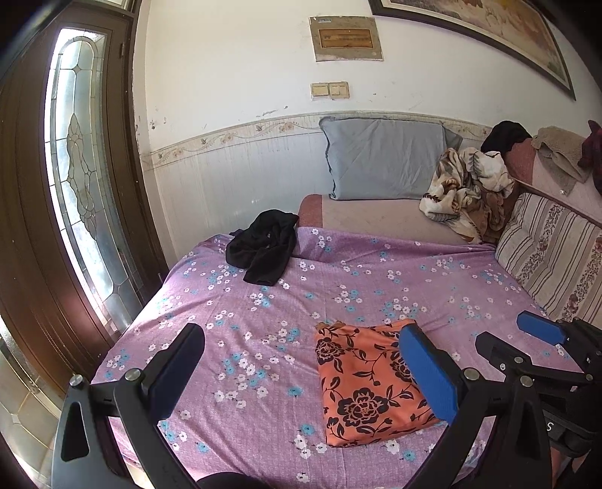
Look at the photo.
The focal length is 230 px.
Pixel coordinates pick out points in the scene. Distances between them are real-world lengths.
**Distance of point (174, 280) relative to point (301, 310)?**
540 millimetres

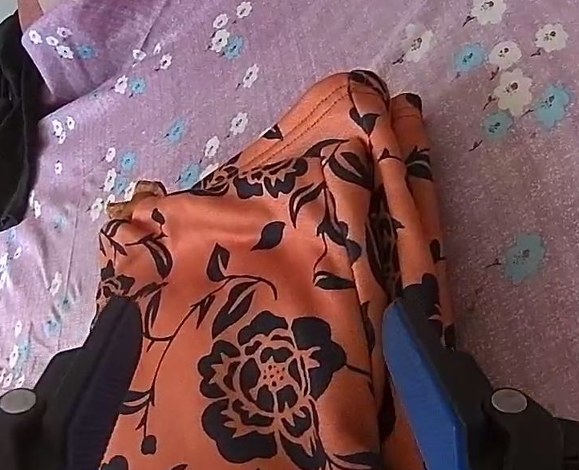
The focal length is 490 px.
**Distance of point (534, 111) relative to point (298, 289)?**
140 millimetres

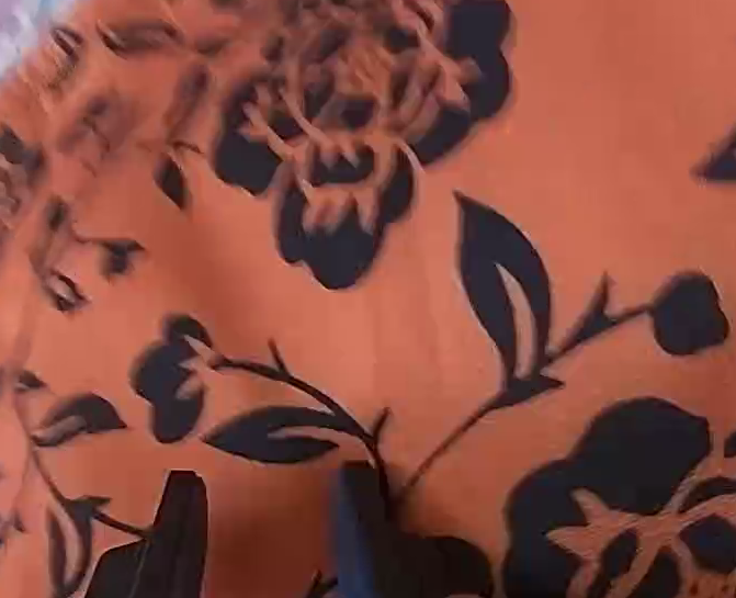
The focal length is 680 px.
**Distance of point (714, 204) relative to point (61, 522)?**
157 millimetres

